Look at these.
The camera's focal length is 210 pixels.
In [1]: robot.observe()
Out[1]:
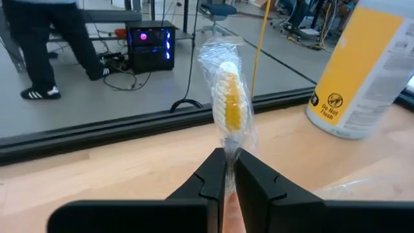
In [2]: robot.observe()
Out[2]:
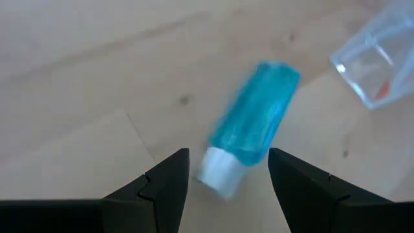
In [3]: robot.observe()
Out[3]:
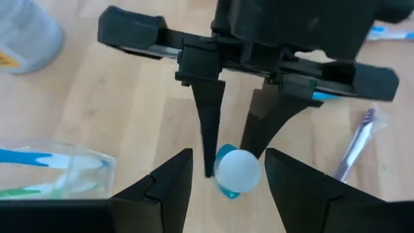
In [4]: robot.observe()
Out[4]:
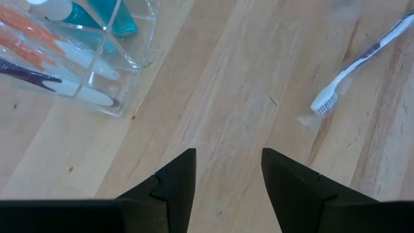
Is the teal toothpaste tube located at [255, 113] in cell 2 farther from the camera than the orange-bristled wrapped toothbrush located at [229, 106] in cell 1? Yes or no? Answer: yes
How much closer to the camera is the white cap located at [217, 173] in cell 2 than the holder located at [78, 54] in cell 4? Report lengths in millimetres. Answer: 70 millimetres
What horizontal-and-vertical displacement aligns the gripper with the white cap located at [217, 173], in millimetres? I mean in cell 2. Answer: 6 millimetres to the left; 12 millimetres down
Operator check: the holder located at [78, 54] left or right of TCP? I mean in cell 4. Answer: left
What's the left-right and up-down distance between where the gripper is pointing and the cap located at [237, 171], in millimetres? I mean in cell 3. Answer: 5 millimetres to the right; 6 millimetres down
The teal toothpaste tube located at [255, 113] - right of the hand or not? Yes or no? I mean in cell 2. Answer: yes
